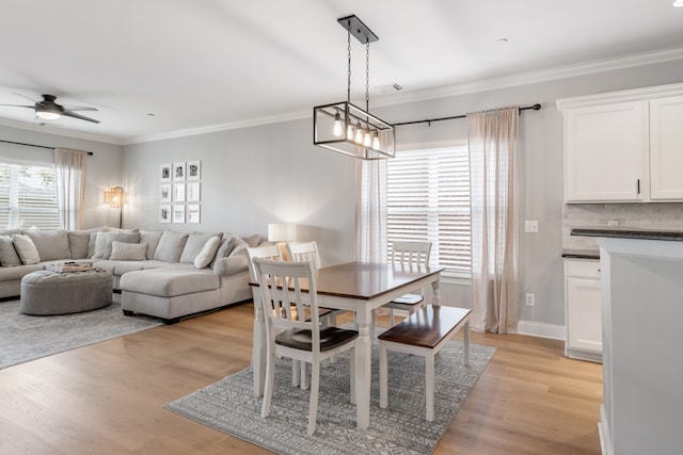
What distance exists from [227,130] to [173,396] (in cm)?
457

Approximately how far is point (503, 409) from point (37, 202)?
7.59m

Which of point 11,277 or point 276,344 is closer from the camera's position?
point 276,344

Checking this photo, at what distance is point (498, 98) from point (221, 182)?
4.30 metres

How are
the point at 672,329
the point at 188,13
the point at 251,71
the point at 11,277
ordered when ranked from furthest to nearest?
the point at 11,277 > the point at 251,71 > the point at 188,13 > the point at 672,329

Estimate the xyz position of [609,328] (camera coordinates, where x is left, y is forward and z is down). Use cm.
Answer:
(-122, 172, 46)

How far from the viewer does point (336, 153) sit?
200 inches

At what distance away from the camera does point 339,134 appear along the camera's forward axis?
276 centimetres

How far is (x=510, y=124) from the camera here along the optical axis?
3953 millimetres

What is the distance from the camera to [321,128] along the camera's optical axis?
17.4ft

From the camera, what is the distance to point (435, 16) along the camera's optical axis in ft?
9.26

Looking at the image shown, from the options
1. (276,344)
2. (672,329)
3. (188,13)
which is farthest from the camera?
(188,13)

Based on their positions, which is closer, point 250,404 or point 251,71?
point 250,404

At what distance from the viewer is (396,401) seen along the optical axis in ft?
8.15

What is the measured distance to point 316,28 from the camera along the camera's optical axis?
2996mm

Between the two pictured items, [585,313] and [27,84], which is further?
[27,84]

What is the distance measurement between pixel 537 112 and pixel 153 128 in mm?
5912

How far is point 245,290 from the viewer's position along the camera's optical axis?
5.30 metres

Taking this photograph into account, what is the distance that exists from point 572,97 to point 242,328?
13.2 feet

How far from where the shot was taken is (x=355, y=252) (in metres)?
4.84

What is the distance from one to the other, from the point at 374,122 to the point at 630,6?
269cm

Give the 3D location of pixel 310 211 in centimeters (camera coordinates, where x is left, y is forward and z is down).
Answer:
(44, 534, -23)

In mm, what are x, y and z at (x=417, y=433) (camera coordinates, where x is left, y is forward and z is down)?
(-426, 2111, 1150)
